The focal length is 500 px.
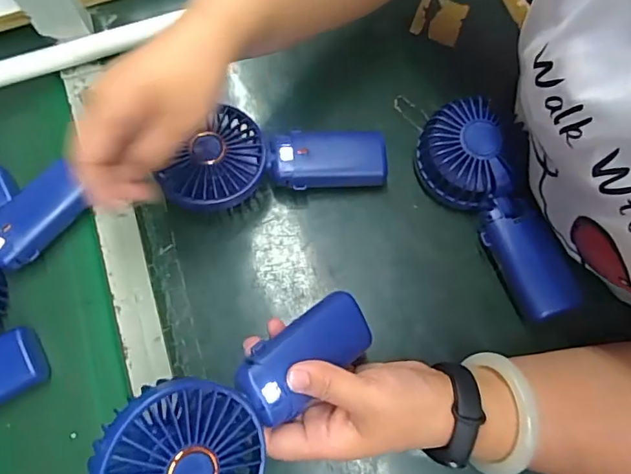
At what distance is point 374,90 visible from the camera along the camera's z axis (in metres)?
0.460

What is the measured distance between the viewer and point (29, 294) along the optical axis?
423 mm

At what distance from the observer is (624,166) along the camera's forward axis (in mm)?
260

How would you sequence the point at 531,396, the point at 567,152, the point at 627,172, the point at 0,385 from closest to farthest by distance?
the point at 627,172 → the point at 567,152 → the point at 531,396 → the point at 0,385

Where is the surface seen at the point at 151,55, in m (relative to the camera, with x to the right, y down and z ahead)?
(-0.094, -0.103, 0.287)

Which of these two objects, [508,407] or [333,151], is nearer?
[508,407]

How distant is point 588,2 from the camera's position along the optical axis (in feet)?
0.814

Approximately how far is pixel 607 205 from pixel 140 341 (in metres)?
0.329

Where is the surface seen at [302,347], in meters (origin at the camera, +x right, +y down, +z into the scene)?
(-0.008, 0.067, 0.306)

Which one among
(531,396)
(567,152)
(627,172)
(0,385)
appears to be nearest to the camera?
(627,172)

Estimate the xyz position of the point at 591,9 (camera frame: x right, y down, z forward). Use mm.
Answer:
(136, -112, 249)

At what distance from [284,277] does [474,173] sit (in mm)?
168

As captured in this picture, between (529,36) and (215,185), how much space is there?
0.232 metres

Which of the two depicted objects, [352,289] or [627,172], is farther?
[352,289]

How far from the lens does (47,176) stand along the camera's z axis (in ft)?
1.360

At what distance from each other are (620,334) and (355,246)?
211 millimetres

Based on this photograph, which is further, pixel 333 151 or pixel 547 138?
pixel 333 151

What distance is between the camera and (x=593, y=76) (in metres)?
0.258

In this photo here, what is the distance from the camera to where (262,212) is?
1.390 ft

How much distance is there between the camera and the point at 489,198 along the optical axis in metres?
0.396

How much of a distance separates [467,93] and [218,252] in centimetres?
25.9

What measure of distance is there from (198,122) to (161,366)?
0.187m

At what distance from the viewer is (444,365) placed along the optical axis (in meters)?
0.342
